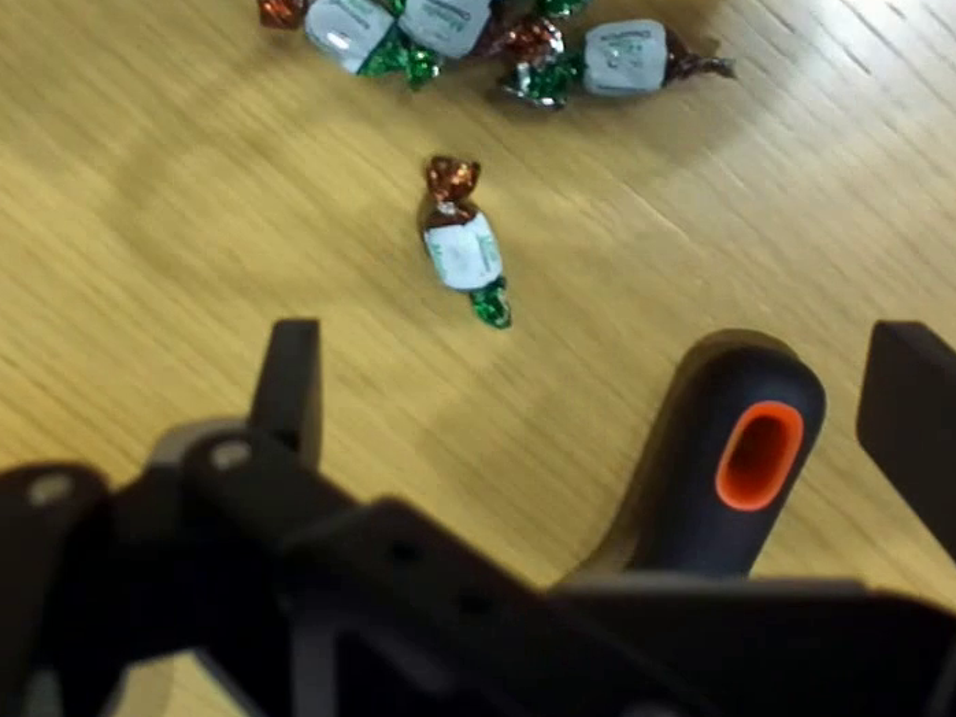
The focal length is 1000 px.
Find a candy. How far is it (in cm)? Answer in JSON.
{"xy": [456, 226], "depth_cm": 29.6}
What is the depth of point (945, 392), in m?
0.136
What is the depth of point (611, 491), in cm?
34.1
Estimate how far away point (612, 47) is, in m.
0.267
